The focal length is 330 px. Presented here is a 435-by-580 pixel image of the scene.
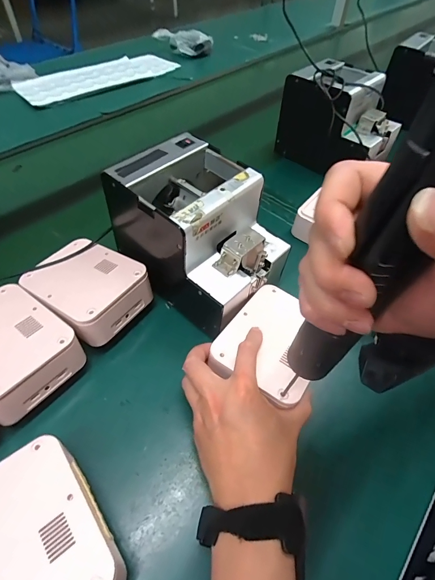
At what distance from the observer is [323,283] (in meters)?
0.170

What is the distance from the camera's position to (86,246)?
418 mm

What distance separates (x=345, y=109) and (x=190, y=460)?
1.819 ft

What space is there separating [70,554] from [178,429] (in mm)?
131

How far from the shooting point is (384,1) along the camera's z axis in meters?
1.430

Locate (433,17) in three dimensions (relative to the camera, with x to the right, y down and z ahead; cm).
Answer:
(101.3, -127.9, 155.6)

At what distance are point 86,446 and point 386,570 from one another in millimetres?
293

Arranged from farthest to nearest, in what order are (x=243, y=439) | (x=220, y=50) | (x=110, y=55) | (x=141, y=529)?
1. (x=220, y=50)
2. (x=110, y=55)
3. (x=141, y=529)
4. (x=243, y=439)

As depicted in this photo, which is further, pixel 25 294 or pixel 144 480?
pixel 25 294

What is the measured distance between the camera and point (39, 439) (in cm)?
28.2

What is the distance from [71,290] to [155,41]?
40.10 inches

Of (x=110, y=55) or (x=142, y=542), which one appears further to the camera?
(x=110, y=55)

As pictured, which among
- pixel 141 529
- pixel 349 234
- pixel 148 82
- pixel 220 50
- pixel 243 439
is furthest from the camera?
pixel 220 50

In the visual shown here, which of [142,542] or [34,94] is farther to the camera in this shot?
[34,94]

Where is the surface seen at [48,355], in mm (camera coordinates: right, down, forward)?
(-158, 62, 311)

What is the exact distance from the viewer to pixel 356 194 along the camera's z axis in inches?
6.19

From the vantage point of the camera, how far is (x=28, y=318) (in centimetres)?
34.0

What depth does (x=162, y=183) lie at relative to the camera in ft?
1.233

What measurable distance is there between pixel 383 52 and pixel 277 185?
1043 mm

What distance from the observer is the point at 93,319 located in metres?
0.336

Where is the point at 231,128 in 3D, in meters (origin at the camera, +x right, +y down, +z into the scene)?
(0.033, -0.373, 0.768)

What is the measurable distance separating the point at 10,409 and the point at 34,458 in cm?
5.3

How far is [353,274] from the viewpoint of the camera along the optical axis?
0.530ft
